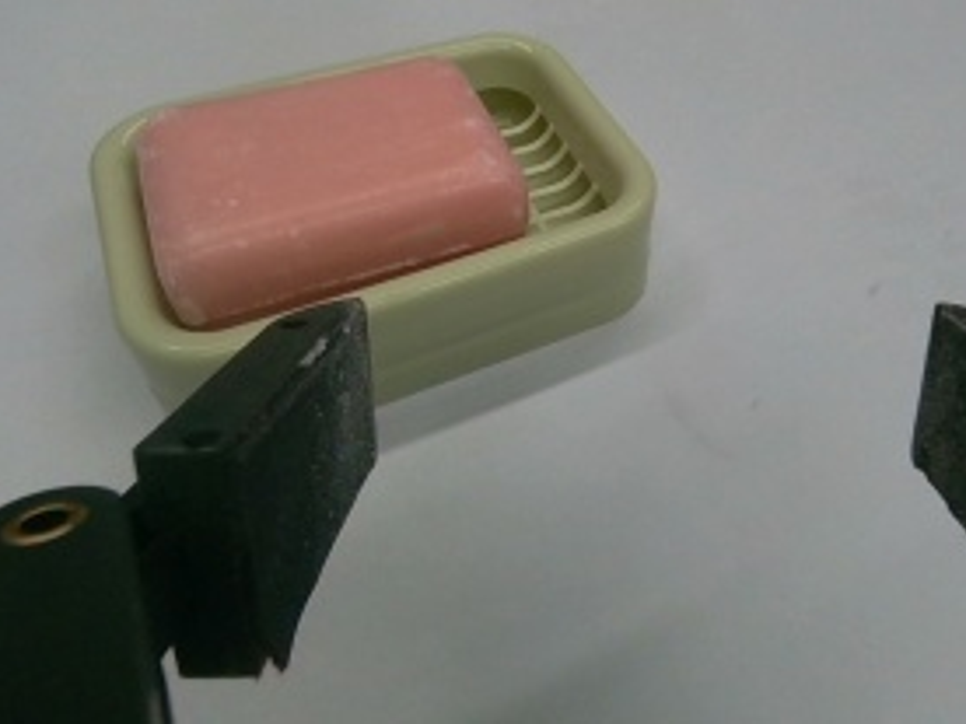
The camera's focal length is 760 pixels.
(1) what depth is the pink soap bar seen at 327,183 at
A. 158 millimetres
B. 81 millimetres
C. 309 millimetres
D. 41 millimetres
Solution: A. 158 millimetres
